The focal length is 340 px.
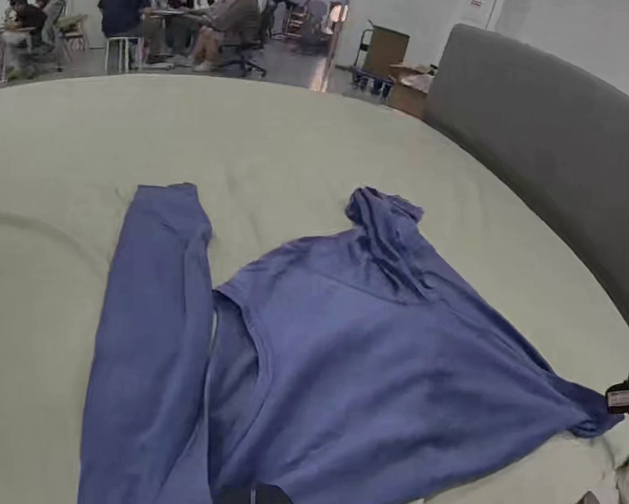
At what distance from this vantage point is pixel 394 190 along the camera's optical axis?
2.210 ft

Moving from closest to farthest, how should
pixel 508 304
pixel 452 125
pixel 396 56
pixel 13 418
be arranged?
pixel 13 418
pixel 508 304
pixel 452 125
pixel 396 56

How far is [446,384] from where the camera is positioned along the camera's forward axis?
0.313 metres

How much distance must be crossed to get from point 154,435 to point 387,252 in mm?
354

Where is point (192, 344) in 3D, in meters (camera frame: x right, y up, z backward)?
(-0.100, -0.074, -0.264)

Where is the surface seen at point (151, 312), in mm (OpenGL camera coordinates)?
(-142, -50, -275)

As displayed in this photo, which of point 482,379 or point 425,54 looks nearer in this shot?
point 482,379

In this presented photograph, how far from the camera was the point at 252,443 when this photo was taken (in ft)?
0.694

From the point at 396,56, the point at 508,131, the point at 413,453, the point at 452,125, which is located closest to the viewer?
the point at 413,453

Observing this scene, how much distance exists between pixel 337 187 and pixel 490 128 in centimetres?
92.6

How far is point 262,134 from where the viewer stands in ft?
2.378

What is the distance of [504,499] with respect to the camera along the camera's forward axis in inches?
9.27

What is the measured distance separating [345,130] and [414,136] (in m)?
0.356

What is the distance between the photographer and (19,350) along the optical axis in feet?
0.675

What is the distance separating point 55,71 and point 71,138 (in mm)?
4340

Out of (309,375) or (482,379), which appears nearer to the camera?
(309,375)

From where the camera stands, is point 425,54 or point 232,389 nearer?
point 232,389

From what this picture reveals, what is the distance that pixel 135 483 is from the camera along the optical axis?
0.162 metres

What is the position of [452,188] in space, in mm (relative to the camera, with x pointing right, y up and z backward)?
(340, 167, -823)

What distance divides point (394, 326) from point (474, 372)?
10.4 centimetres

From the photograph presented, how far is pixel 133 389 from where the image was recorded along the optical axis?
21.3 cm

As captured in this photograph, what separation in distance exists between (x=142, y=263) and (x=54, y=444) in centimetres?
20.0

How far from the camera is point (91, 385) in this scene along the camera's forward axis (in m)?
0.205
